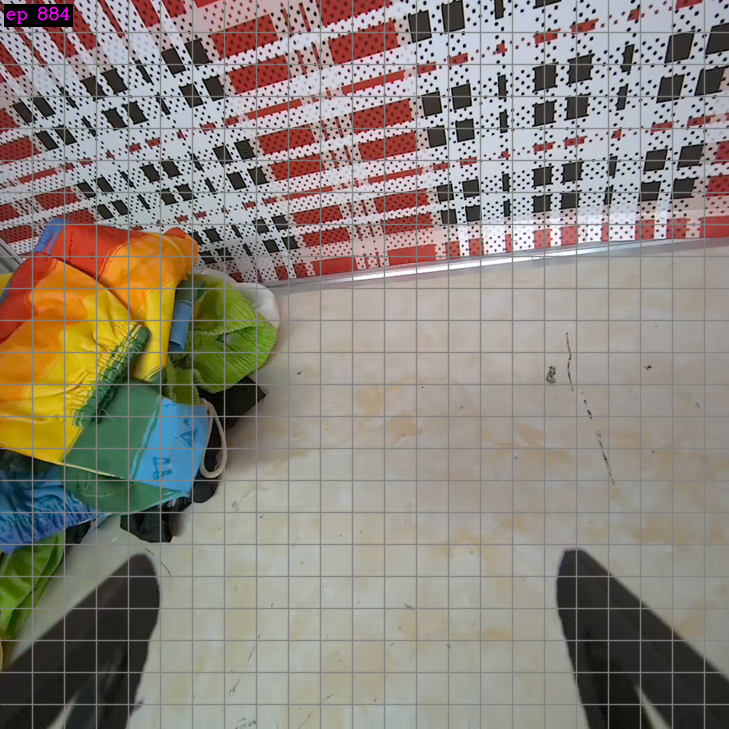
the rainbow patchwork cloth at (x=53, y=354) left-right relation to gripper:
left
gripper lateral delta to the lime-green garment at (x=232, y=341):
14 centimeters to the left
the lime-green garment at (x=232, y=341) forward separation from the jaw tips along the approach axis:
37 centimeters
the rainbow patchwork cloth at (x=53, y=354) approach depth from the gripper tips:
24 centimeters
